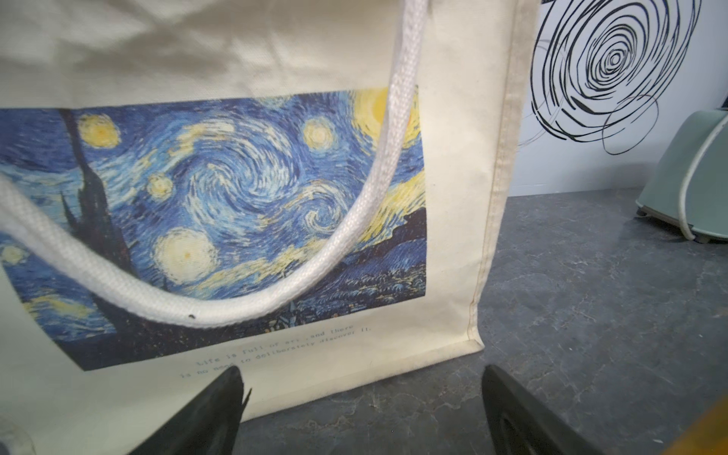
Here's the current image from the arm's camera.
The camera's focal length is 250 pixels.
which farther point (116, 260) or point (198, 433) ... point (116, 260)
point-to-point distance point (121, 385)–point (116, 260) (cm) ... 8.5
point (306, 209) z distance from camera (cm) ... 15.9
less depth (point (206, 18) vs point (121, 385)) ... point (206, 18)
